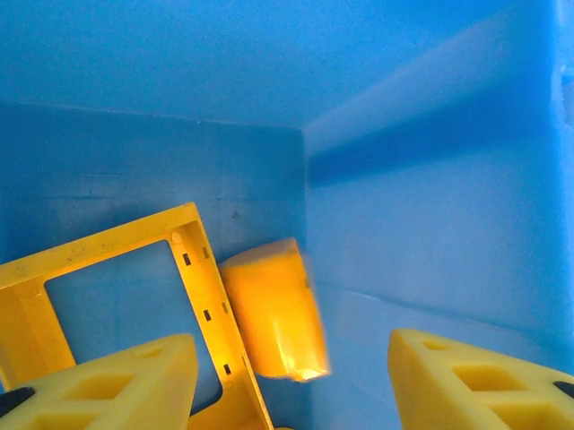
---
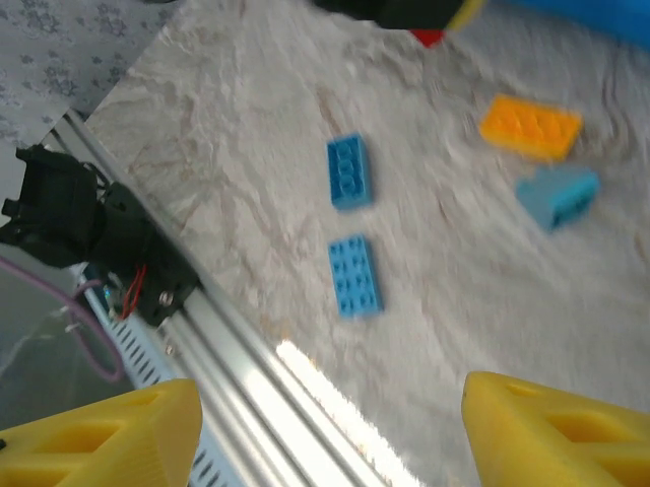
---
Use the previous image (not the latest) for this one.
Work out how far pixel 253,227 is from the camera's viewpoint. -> ~0.16 meters
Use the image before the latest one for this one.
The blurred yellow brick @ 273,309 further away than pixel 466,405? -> Yes
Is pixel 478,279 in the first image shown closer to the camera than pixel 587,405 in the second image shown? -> No
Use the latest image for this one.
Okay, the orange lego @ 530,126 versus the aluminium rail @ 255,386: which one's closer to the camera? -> The orange lego
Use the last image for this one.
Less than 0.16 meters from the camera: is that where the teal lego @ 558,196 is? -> No
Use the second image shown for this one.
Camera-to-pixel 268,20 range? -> ~0.48 meters
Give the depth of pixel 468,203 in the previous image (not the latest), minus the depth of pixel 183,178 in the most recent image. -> -0.35 meters
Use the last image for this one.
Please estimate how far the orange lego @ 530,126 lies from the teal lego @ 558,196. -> ~0.08 meters
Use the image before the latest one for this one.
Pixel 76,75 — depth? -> ~0.11 meters
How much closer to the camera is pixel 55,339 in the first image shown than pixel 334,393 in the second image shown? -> 0.19 meters
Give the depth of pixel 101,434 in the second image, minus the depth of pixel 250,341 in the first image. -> -0.06 meters
